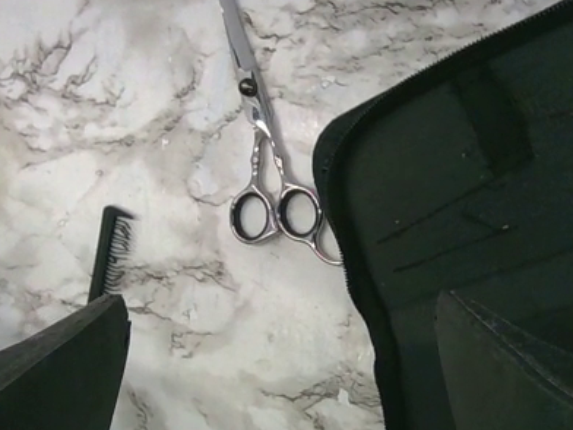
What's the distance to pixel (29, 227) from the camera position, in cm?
approx. 37.4 centimeters

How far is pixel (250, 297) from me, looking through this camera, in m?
approx. 0.289 meters

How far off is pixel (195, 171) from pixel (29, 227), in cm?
approx. 13.8 centimeters

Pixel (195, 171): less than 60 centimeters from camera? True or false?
true

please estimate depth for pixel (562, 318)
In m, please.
approx. 0.212 meters

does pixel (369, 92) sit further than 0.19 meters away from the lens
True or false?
true

